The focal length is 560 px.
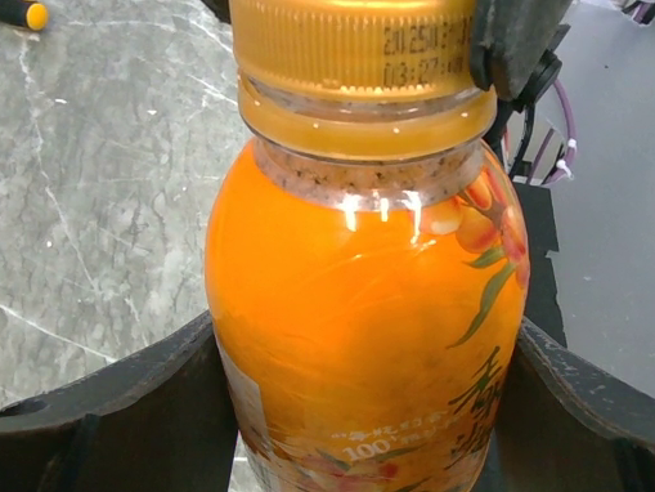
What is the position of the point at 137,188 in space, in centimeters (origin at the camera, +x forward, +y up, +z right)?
(42.6, 4.2, -13.8)

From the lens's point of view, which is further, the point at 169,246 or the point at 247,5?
the point at 169,246

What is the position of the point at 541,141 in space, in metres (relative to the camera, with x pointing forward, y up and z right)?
(0.505, 0.099, 0.202)

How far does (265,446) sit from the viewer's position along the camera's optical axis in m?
0.113

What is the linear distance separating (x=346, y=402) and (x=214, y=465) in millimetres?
39

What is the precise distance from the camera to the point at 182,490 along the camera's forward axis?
0.098 metres

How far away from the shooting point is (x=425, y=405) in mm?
93

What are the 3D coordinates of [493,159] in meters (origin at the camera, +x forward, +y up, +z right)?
(0.095, 0.015, 0.029)

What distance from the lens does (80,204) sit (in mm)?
414

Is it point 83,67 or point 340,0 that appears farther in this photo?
point 83,67

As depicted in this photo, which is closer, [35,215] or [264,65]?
[264,65]

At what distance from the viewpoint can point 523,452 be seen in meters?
0.101

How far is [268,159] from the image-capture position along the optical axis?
85 mm

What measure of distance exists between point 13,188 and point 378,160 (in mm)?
407

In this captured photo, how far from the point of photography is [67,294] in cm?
37.9

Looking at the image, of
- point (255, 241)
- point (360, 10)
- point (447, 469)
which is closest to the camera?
point (360, 10)

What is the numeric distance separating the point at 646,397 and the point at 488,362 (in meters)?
0.026

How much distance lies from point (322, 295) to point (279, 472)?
0.170 ft

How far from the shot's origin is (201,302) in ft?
1.272

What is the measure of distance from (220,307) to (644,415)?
68 mm

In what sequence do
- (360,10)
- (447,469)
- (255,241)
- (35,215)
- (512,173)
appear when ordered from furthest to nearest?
(512,173) > (35,215) > (447,469) > (255,241) > (360,10)

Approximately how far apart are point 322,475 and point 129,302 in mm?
302

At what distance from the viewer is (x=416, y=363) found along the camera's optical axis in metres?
0.087
